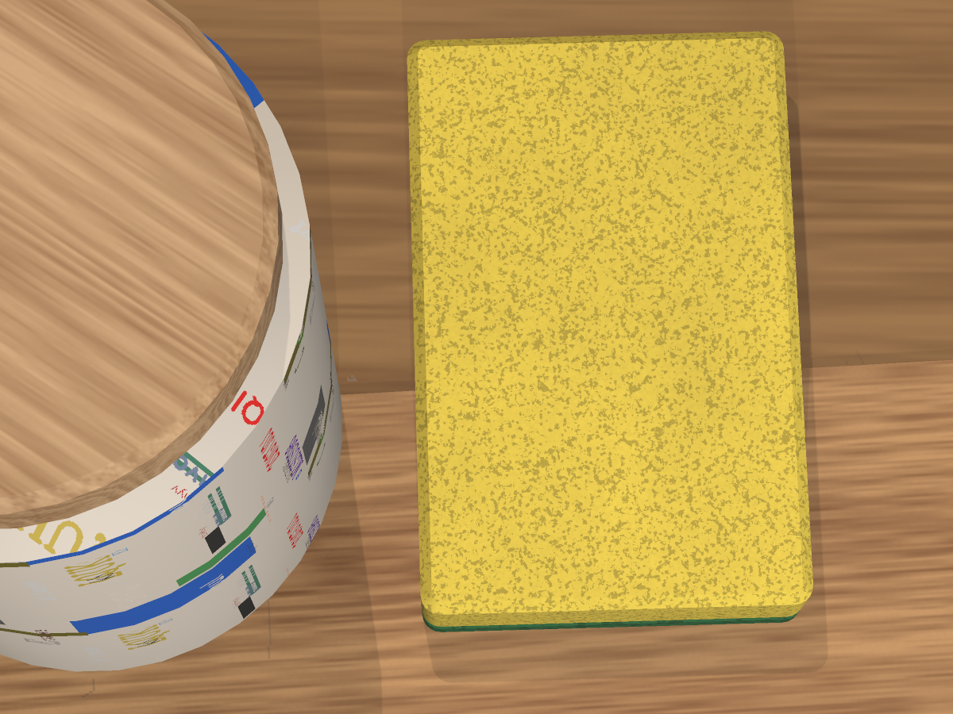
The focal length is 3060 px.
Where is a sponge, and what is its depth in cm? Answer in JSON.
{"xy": [606, 333], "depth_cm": 54.5}
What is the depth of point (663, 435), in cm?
54.0
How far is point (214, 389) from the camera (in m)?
0.420
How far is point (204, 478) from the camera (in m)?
0.436
